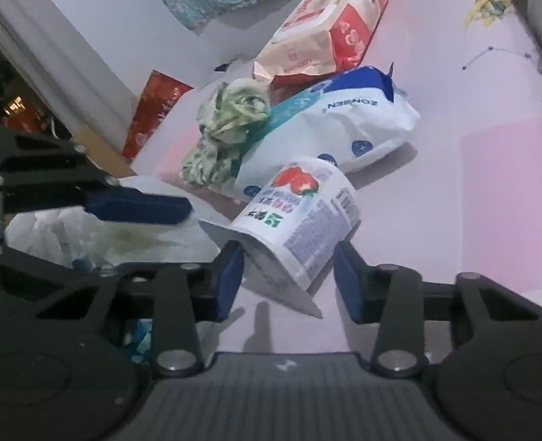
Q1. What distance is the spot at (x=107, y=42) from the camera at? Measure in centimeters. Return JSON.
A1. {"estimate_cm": 153.7}

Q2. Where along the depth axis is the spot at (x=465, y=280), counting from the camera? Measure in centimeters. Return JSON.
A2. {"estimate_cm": 8.7}

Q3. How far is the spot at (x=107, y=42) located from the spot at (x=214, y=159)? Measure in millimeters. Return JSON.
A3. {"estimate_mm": 1689}

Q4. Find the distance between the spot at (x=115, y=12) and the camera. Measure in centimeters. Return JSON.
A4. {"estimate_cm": 155.0}

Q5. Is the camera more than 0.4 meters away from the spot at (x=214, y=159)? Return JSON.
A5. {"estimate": false}

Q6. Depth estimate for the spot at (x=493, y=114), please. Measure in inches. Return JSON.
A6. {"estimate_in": 7.3}

